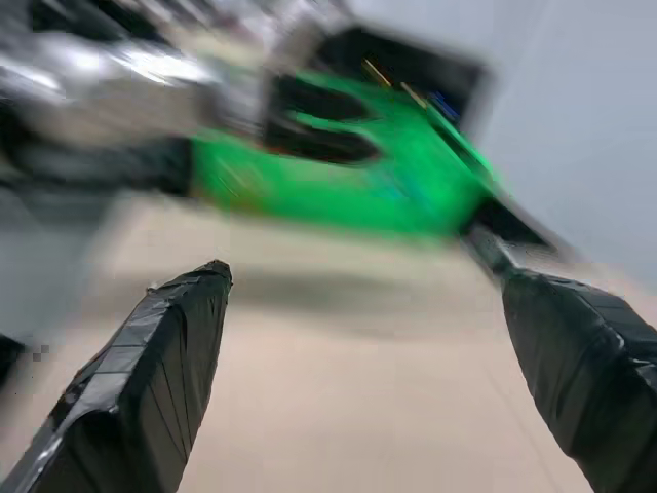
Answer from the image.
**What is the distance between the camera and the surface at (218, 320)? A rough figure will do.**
4 inches

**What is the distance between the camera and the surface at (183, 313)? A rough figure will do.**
3 inches

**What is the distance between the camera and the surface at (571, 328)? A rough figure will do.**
3 inches

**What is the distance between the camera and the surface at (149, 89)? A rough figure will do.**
11 inches

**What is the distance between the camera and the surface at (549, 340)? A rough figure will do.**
3 inches

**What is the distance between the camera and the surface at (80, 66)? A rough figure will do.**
10 inches

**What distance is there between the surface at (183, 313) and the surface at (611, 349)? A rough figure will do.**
3 inches

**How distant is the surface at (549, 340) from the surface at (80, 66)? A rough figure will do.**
12 inches

